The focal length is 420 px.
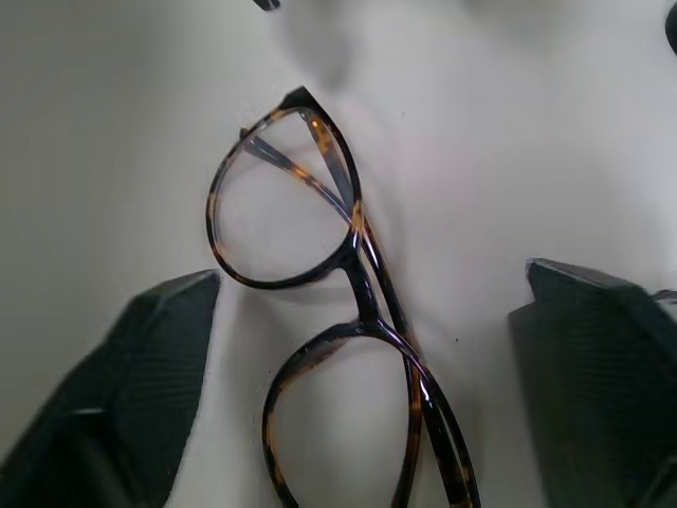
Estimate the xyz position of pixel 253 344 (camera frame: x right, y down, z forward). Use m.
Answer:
(-0.021, 0.024, 0.112)

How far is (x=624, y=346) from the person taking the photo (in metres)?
0.064

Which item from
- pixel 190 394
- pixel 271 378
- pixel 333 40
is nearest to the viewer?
pixel 190 394

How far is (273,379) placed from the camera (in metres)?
0.109

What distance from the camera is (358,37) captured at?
15.4cm

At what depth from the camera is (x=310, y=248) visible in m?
0.122

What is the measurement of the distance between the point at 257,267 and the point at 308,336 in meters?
0.024

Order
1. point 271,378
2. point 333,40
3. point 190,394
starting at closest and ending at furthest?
1. point 190,394
2. point 271,378
3. point 333,40

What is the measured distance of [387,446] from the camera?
106 millimetres

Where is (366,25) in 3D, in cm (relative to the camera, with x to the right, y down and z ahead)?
(1.2, -8.6, 15.7)

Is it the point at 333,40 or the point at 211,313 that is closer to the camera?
the point at 211,313

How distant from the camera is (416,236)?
0.127 m

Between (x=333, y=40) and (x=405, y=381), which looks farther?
(x=333, y=40)

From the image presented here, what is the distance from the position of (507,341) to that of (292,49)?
0.395ft

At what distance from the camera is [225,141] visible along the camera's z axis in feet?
0.433

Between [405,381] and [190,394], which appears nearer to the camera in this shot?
[190,394]

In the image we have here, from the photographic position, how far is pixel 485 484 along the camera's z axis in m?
0.103

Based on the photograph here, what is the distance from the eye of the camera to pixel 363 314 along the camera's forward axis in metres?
0.117

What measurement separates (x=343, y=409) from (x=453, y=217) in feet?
0.218

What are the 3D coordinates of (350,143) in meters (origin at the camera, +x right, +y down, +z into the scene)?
(0.006, -0.036, 0.136)

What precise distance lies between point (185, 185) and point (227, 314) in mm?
42
